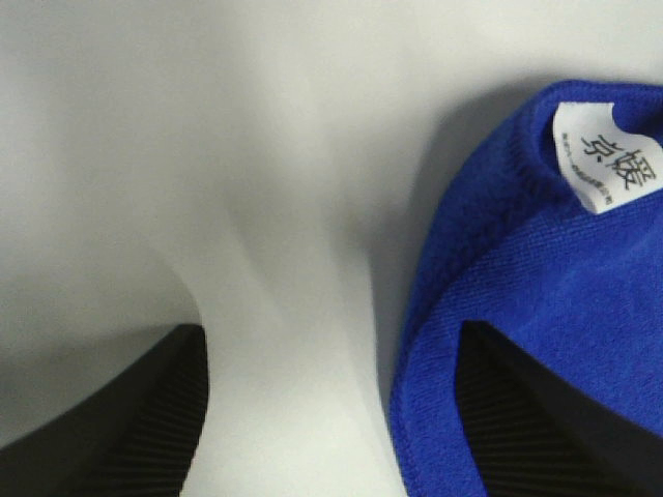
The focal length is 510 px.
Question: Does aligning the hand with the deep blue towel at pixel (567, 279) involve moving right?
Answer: Yep.

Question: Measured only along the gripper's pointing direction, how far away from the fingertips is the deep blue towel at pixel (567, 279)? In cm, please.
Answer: That'd be 2.9 cm.

